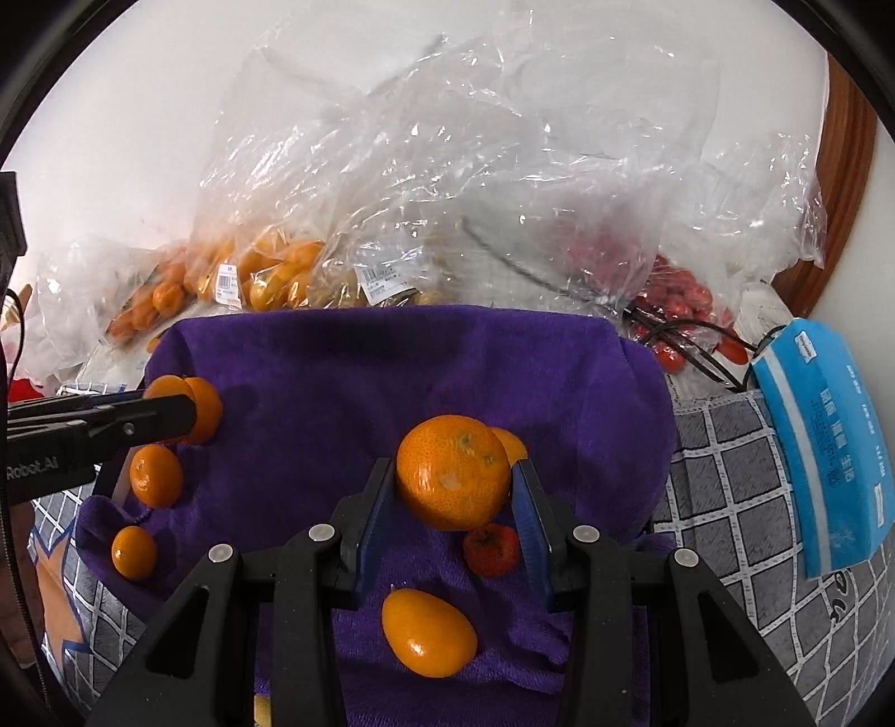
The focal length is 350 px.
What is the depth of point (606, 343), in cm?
17.3
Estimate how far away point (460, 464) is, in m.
0.106
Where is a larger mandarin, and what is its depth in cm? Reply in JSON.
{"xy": [452, 472], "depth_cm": 10.4}
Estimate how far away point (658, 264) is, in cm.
21.9
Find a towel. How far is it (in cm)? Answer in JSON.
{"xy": [391, 380], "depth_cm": 19.7}
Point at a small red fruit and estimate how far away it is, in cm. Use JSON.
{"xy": [490, 550], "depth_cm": 12.6}
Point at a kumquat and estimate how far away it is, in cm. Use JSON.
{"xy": [428, 632], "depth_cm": 10.1}
